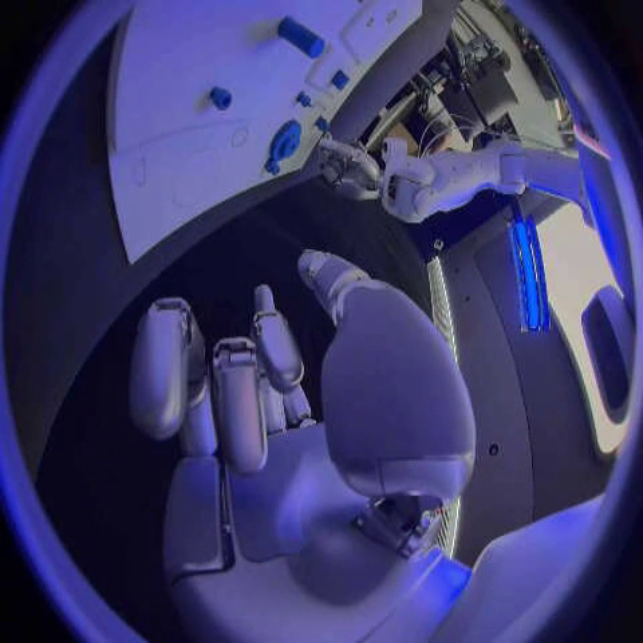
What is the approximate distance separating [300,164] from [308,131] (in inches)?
3.86

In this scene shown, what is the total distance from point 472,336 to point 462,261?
1.163 m

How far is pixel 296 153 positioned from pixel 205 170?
0.735 feet

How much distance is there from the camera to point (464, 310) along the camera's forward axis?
1.815 meters

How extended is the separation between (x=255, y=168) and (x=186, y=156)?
0.136 m

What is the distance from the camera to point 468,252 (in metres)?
2.130

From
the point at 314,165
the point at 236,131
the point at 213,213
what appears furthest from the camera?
the point at 314,165

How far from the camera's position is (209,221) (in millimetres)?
239

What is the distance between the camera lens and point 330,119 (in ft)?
0.941

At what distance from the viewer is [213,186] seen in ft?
0.590

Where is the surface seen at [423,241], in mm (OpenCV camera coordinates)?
(1795, -1072, 2603)

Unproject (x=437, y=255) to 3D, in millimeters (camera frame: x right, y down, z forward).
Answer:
(2093, -924, 2645)

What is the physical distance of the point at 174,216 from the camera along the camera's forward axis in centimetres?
15.1

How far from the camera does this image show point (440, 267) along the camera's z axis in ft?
8.220

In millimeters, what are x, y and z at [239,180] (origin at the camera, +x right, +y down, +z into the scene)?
(-113, -164, 217)

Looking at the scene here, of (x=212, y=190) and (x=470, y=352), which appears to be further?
(x=470, y=352)

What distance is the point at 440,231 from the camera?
8.077ft

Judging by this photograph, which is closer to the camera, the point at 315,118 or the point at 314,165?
the point at 315,118

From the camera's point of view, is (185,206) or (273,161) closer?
(185,206)

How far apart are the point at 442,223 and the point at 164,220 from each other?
3.409 m

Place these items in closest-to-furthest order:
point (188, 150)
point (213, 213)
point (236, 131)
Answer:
point (188, 150), point (236, 131), point (213, 213)

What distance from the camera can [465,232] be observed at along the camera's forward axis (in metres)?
2.329

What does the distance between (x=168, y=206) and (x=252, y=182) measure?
0.157 metres
